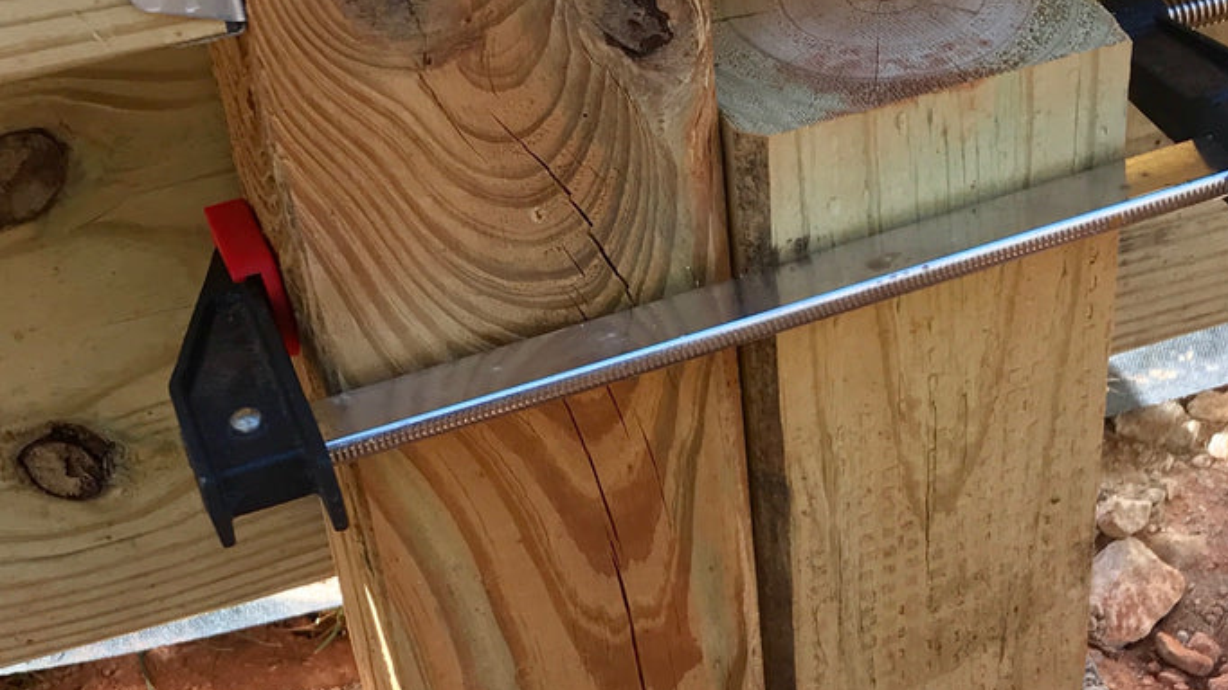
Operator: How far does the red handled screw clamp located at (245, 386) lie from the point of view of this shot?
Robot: approx. 625 mm
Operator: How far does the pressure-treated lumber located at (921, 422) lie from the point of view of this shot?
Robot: approx. 713 mm
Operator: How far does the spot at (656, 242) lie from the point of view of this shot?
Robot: approx. 652 mm
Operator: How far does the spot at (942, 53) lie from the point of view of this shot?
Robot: approx. 663 mm
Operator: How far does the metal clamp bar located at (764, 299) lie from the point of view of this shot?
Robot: approx. 653 mm
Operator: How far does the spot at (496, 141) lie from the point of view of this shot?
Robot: approx. 622 mm
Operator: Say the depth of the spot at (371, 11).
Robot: approx. 597 mm
